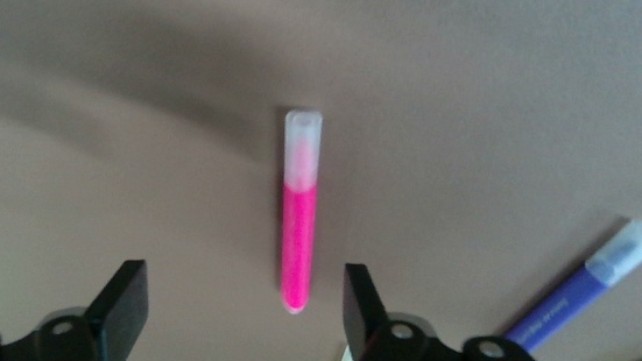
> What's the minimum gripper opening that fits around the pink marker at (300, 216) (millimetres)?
16
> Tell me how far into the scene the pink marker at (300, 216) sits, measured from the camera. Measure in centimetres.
22.2
